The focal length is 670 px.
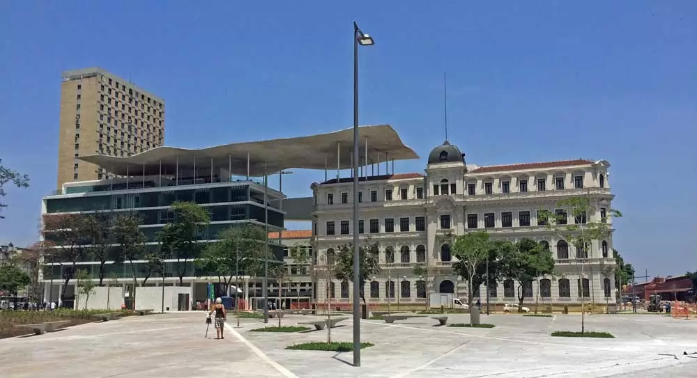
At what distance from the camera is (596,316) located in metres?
60.1

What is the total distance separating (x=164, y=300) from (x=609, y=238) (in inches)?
1963

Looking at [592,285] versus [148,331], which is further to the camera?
[592,285]

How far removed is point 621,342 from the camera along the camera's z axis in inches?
1020

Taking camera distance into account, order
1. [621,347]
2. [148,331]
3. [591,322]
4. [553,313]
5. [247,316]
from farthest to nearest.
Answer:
[553,313] → [247,316] → [591,322] → [148,331] → [621,347]

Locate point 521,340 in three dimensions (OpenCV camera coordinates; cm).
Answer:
(690, 608, 2681)

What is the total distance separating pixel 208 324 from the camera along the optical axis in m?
30.5

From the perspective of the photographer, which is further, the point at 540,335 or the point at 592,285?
the point at 592,285

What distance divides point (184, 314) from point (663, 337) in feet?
140

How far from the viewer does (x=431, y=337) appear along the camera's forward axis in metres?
29.0

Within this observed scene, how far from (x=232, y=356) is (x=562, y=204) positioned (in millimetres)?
23229

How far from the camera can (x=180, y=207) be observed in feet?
262

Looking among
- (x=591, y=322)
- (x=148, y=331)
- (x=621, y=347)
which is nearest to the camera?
(x=621, y=347)

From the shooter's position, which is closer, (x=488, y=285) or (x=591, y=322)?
(x=591, y=322)

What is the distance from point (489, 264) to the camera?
7419 cm

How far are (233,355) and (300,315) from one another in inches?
1558

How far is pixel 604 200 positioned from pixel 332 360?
64.9 metres

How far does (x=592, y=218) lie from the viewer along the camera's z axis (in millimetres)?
75562

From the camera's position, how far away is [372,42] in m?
17.9

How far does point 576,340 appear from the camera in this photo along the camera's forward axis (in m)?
26.4

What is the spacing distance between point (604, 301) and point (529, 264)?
438 inches

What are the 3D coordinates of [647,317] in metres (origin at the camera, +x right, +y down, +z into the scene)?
(24.09, 10.38, 53.91)

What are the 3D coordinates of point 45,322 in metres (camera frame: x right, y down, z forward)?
(-16.42, 7.25, 36.31)
